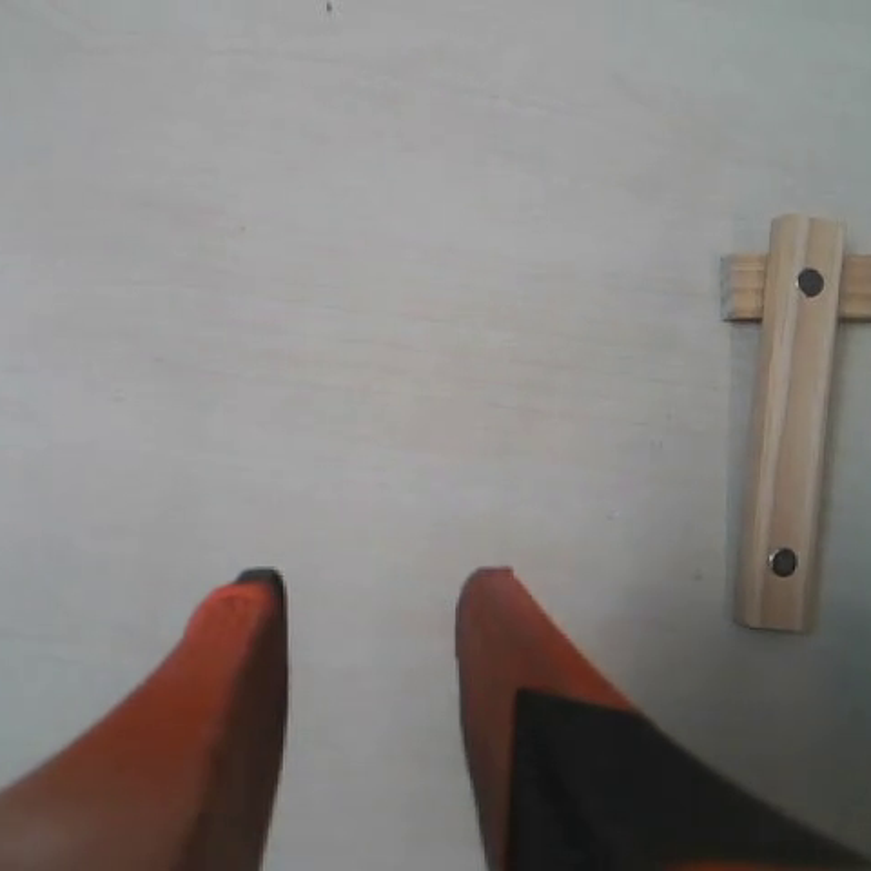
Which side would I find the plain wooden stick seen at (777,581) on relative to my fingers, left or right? right
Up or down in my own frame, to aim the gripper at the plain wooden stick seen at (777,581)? down
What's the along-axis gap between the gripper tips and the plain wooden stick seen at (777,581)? 10.2 cm
